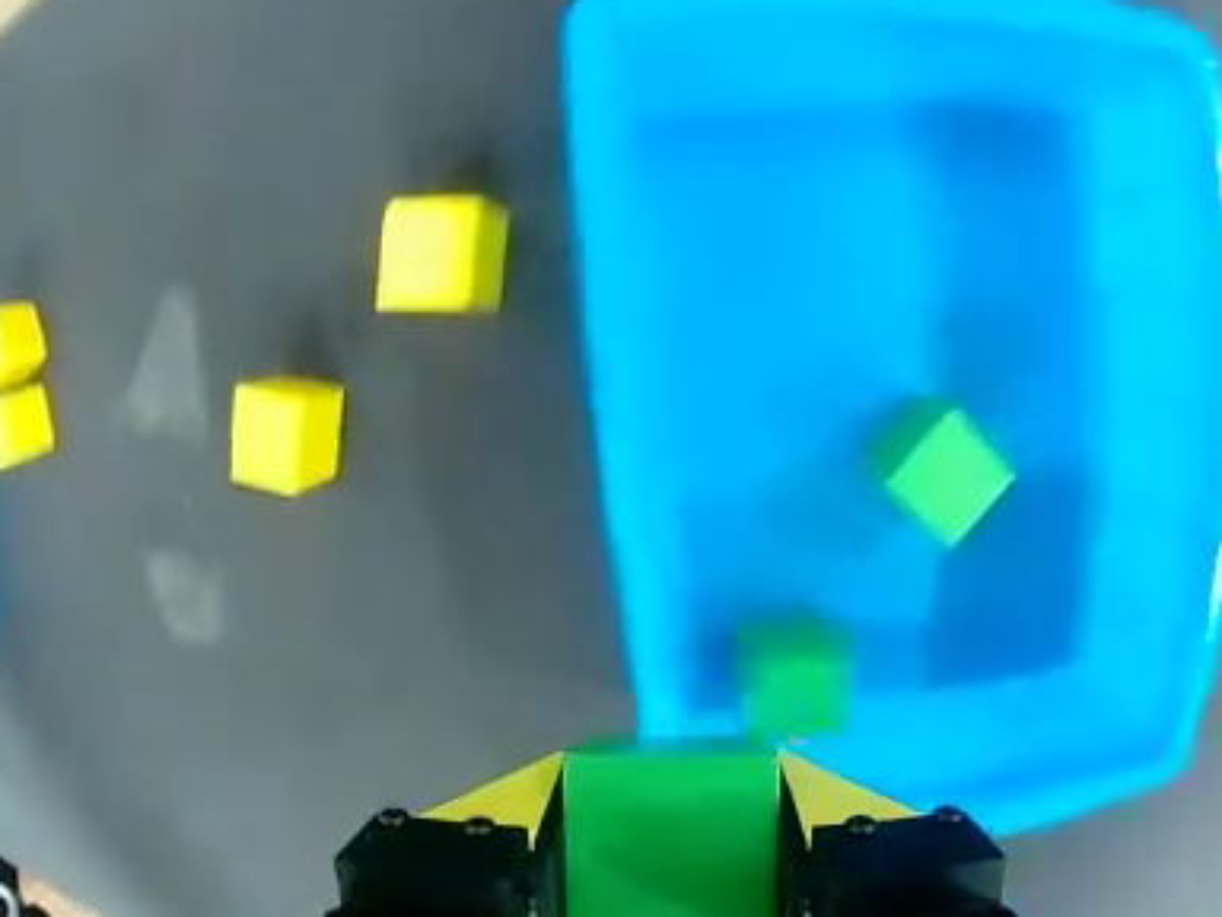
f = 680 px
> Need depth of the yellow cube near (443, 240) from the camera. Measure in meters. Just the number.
0.169
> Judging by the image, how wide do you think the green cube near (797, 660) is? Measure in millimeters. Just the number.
33
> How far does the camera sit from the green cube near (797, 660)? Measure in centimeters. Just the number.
20.1
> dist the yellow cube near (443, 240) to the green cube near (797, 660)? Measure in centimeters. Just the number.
16.2
